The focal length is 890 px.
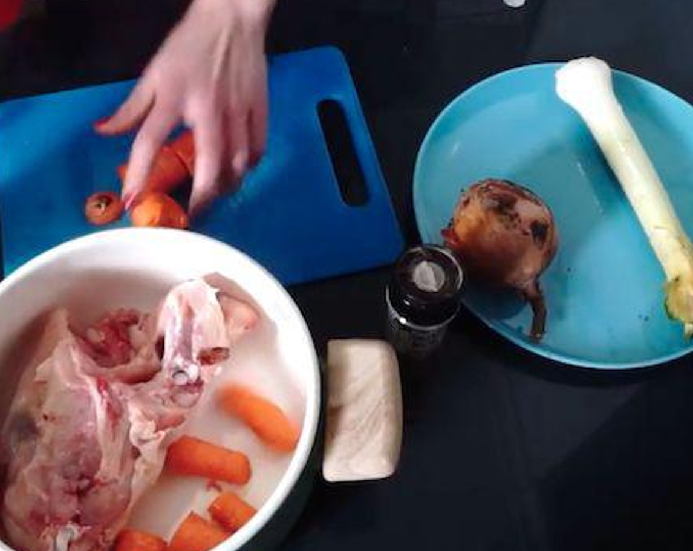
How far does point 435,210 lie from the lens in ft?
2.44

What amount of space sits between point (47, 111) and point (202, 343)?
0.32m

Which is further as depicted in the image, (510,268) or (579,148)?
(579,148)

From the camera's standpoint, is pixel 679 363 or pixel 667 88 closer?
pixel 679 363

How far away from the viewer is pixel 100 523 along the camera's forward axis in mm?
531

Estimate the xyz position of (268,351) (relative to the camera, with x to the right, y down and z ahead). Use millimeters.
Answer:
(-54, 52, 608)

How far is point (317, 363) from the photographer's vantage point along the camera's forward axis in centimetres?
52

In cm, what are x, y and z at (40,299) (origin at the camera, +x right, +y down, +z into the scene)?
(-20, 2, 57)

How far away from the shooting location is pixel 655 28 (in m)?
0.87

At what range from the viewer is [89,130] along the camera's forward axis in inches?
29.7

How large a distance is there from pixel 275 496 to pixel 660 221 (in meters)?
0.41

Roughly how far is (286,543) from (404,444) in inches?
4.4

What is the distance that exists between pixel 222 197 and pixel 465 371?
24cm

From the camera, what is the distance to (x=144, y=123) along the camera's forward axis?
2.11 ft

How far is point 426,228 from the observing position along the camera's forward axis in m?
0.72

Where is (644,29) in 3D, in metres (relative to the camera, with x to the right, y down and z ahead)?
(0.29, -0.24, 0.87)

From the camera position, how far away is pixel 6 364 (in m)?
0.57

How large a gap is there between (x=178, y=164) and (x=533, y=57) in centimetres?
36

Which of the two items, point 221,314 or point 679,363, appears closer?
point 221,314

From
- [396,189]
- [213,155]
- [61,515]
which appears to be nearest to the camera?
[61,515]

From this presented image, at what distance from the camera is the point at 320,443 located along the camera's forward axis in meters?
0.57

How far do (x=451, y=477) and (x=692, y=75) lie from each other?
472 millimetres

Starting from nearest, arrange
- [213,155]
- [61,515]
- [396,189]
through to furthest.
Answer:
[61,515] < [213,155] < [396,189]
